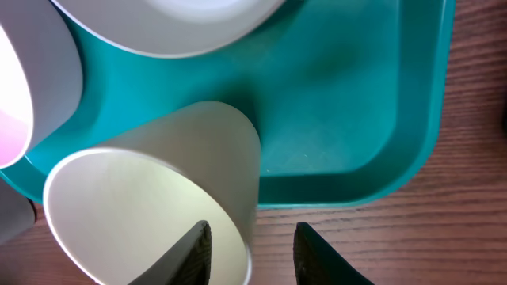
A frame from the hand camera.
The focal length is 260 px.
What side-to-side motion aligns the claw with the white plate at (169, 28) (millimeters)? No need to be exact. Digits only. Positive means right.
-37
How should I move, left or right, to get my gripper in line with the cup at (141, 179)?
left
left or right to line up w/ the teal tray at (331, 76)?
right
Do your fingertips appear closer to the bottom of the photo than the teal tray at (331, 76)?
yes
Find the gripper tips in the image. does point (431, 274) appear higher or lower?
lower
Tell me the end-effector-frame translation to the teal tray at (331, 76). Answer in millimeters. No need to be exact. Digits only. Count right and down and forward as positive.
42, -46, 66
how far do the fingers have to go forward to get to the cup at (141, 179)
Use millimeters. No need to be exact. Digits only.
41
